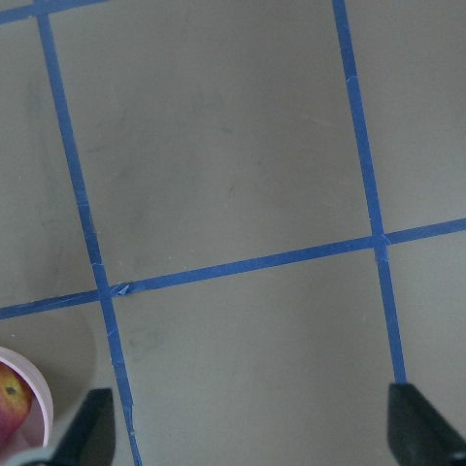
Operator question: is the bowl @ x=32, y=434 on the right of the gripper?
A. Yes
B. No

B

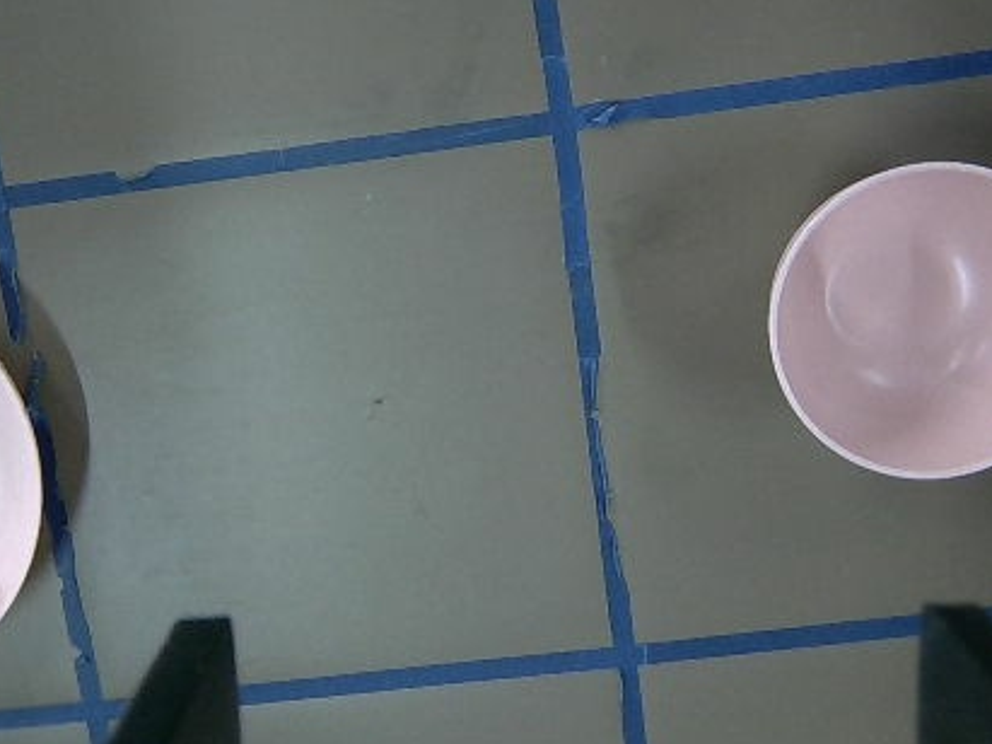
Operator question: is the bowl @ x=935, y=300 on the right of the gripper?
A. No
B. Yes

B

